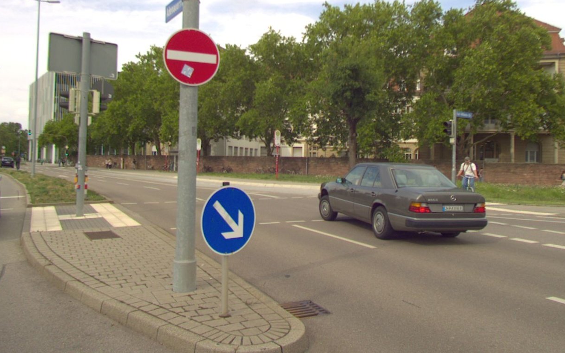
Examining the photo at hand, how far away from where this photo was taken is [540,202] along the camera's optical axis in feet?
62.6

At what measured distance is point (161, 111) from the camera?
193ft

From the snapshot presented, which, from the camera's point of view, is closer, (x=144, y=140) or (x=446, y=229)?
(x=446, y=229)

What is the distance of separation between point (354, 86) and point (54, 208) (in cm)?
2094

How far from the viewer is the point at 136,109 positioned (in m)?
59.7

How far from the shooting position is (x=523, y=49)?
137ft

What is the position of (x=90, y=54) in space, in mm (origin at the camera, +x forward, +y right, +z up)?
(11882, -5003, 3095)

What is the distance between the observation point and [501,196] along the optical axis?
7.80 metres

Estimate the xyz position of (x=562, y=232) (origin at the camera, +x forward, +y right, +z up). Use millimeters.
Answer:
(9976, 5951, -1157)

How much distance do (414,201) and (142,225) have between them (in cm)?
536

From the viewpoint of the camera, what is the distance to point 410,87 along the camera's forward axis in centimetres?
5191

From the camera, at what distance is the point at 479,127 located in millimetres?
44364

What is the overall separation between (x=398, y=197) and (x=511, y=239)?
260 cm

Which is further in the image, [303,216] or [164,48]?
[303,216]

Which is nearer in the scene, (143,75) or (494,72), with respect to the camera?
(494,72)

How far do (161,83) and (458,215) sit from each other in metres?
57.5

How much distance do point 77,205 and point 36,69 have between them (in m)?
22.0

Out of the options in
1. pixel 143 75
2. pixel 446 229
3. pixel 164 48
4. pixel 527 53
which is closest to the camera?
pixel 164 48

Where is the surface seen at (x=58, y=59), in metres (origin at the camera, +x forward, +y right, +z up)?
(11.45, -5.63, 2.86)

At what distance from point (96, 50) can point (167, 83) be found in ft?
164

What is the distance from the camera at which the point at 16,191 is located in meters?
20.9

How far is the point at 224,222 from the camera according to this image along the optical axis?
10911mm

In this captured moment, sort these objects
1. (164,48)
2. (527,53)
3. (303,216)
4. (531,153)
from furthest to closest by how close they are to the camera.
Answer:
1. (531,153)
2. (527,53)
3. (303,216)
4. (164,48)
